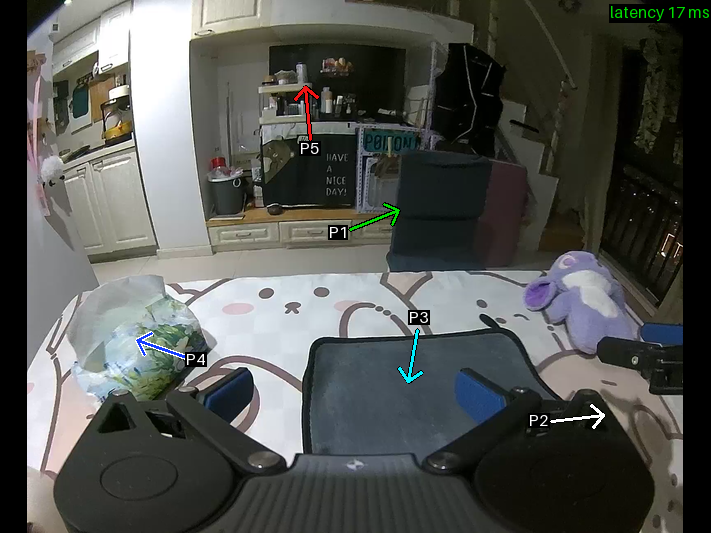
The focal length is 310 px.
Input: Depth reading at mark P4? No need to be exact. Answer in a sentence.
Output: Mark P4 sits 0.3 metres from the camera.
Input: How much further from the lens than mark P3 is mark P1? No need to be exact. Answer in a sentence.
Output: Depth-wise, mark P1 exceeds mark P3 by 0.8 metres.
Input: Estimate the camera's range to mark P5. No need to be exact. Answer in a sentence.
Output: The camera is separated from mark P5 by 1.5 metres.
